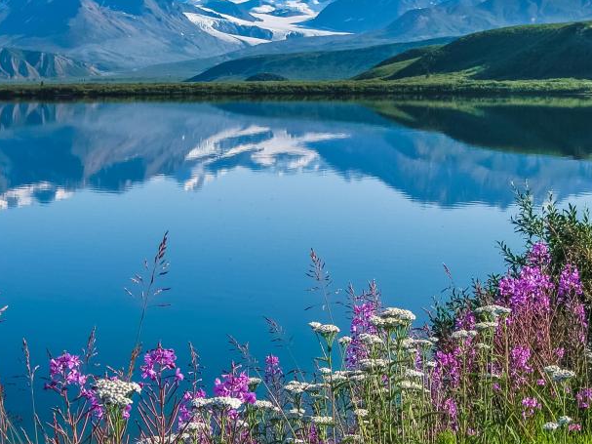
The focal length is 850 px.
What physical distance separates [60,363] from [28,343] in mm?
13112

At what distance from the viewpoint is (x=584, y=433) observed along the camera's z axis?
7.94 metres

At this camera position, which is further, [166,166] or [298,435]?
[166,166]

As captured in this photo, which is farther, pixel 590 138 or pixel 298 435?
pixel 590 138

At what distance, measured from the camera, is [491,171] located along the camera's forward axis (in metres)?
51.6

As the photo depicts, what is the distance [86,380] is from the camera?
529cm

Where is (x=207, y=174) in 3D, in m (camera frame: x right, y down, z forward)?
(-5.44, -2.92, 51.90)

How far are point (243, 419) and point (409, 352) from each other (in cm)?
165

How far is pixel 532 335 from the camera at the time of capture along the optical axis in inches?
382

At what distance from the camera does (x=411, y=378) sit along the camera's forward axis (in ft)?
25.2

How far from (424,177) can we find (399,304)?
29656mm

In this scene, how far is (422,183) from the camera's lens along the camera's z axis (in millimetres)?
46303

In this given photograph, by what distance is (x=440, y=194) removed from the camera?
42.4 m

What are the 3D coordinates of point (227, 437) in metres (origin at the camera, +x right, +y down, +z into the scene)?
(-0.48, 1.52, 5.93)

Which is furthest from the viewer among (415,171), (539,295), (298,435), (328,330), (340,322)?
(415,171)

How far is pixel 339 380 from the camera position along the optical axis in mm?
7116

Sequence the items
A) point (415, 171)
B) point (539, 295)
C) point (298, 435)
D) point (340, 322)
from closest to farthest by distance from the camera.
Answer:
point (298, 435) < point (539, 295) < point (340, 322) < point (415, 171)

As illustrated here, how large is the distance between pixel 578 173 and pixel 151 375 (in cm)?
4672

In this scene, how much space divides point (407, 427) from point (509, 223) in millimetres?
27515

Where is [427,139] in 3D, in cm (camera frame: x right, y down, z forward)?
(1055, -667, 7017)

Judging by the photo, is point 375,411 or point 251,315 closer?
point 375,411

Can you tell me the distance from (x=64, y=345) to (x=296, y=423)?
986 centimetres

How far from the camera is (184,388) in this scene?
12485 mm
